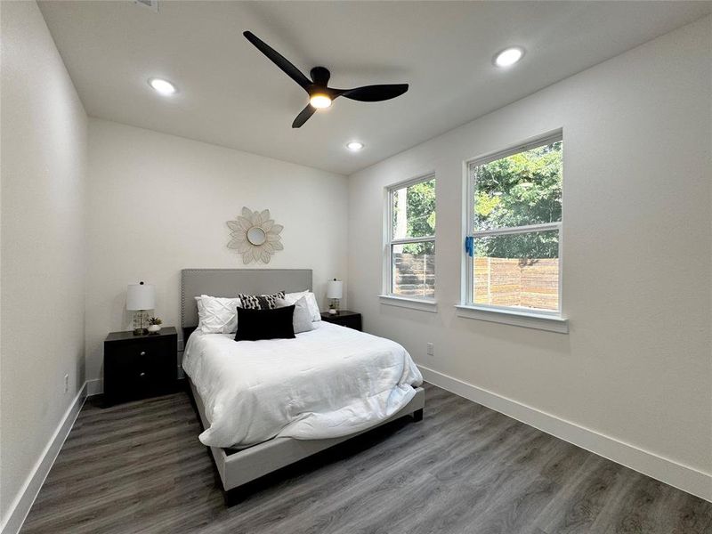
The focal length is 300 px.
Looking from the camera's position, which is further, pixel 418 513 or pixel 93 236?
pixel 93 236

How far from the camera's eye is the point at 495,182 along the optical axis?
291 cm

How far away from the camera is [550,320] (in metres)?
2.38

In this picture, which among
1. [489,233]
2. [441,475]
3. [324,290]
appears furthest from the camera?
[324,290]

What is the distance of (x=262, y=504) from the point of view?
1666 mm

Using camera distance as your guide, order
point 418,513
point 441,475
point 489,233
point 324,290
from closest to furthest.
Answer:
point 418,513 < point 441,475 < point 489,233 < point 324,290

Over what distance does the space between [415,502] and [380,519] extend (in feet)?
0.78

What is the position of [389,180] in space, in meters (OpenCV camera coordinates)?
(0.44, -1.15, 4.01)

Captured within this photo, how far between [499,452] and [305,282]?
9.68 ft

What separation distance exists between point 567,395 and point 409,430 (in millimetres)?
1236

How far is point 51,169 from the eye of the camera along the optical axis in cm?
195

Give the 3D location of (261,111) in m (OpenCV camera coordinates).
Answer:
(-0.89, -1.46, 2.84)

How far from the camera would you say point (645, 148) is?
197 cm

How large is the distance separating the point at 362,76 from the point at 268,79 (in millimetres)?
736

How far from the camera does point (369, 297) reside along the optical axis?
4328 millimetres

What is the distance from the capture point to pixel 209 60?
2.14 m

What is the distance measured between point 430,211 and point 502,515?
9.19 feet

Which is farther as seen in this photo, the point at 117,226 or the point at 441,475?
the point at 117,226

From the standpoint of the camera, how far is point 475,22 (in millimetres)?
1806

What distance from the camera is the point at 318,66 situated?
2203 mm

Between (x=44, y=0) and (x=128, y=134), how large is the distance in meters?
1.66

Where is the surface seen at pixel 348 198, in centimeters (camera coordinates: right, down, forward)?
(-12, -108, 480)

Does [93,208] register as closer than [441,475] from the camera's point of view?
No
